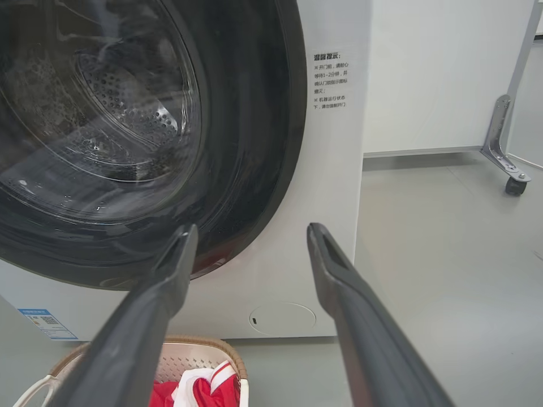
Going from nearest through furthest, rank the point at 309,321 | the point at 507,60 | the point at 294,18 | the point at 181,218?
the point at 294,18 < the point at 181,218 < the point at 309,321 < the point at 507,60

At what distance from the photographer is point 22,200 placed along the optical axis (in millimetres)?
336

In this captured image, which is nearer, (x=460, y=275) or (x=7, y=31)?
(x=7, y=31)

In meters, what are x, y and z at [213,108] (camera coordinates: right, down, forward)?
(-0.058, -0.094, 0.282)

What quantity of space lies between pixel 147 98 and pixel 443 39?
824 millimetres

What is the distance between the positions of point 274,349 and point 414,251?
42.3 cm

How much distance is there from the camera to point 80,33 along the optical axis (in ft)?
0.927

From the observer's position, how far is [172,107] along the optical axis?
0.321 metres

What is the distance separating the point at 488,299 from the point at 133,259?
664mm

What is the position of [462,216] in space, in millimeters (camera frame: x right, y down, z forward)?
(531, 37, 785)

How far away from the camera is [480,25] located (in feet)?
2.507

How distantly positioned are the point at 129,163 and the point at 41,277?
0.242 m

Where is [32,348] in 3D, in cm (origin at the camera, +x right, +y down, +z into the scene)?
(-54.0, 32.6, 57.2)

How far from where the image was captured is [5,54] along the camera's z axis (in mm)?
290

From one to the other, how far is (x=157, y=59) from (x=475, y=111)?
973 millimetres

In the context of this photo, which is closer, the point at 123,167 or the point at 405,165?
the point at 123,167

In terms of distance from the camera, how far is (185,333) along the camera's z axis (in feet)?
1.561

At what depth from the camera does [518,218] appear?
74.9cm

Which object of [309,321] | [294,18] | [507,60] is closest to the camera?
[294,18]

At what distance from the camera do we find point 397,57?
0.805 meters

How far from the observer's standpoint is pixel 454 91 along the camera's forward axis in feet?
2.814

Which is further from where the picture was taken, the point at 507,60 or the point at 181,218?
the point at 507,60

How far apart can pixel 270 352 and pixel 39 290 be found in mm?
407
